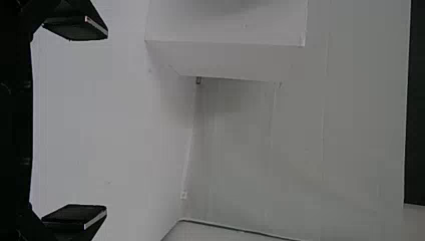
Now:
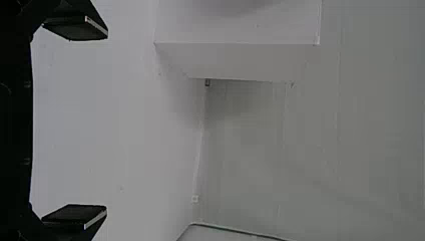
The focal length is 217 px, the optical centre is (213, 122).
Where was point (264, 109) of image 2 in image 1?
[253, 108]
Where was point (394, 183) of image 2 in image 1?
[375, 181]
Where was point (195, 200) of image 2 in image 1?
[185, 196]
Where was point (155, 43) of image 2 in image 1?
[147, 40]
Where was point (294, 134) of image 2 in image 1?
[282, 132]
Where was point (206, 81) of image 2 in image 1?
[197, 79]
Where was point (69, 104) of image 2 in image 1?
[59, 98]
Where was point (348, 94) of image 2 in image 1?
[334, 95]
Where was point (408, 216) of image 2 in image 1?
[387, 212]
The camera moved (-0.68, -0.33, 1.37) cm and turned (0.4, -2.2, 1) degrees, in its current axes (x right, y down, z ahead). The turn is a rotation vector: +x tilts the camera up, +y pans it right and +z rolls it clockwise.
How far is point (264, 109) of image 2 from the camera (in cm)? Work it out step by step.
Match in image 1: (253, 108)
Lens distortion: small
Without the rotation = (253, 108) rotated by (-0.4, 2.2, -1) degrees = (261, 109)
Parallax in x = 261 − 264 = -3 px, too small to triangulate
Depth ≈ 102.4 cm
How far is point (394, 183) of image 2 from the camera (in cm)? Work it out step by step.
Match in image 1: (375, 181)
Lens distortion: small
Without the rotation = (375, 181) rotated by (-0.4, 2.2, -1) degrees = (390, 181)
Parallax in x = 390 − 394 = -4 px, too small to triangulate
Depth ≈ 90.2 cm
